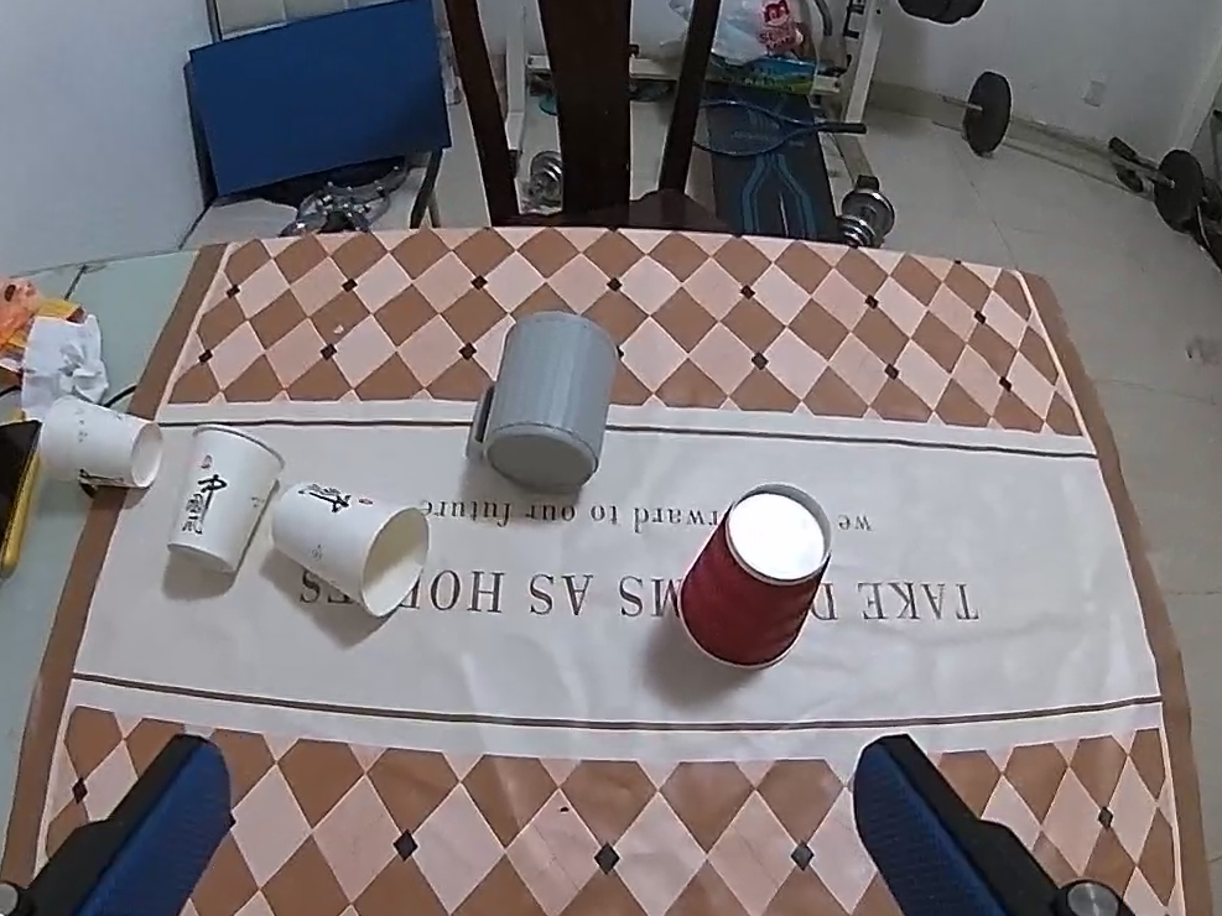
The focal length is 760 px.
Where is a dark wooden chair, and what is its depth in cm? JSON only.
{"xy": [582, 51], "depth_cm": 95.1}
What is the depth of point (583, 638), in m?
0.47
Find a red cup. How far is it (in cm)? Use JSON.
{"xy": [752, 593], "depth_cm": 39.1}
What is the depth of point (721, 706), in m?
0.45
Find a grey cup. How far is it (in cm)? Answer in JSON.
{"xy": [547, 416], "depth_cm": 46.6}
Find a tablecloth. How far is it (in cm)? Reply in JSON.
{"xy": [594, 868], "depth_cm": 39.9}
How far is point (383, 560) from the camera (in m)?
0.49
